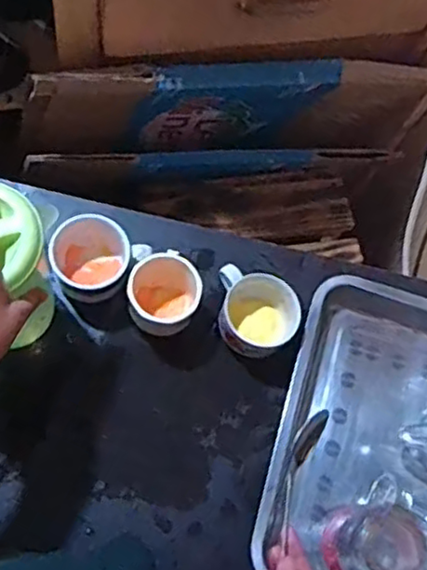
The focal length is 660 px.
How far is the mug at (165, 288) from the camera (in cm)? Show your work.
Edges: (167, 250), (167, 336)
Real size: about 9.5 cm
Size in pixels = 336 - 250 = 86 px
Distance = focal length * real size / size in pixels = 660 * 9.5 / 86 = 72.9 cm
